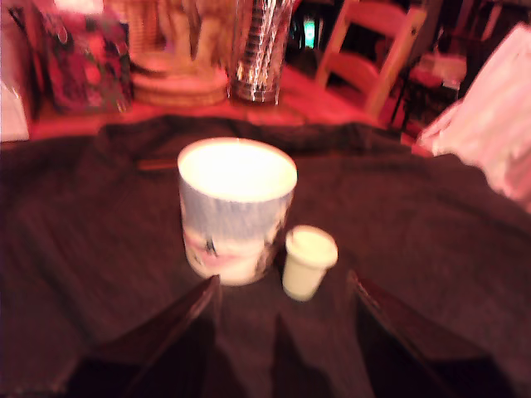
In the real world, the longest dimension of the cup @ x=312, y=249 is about 0.051 m.
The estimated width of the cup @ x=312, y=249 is 0.033 m.
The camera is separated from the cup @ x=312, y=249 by 0.251 m.
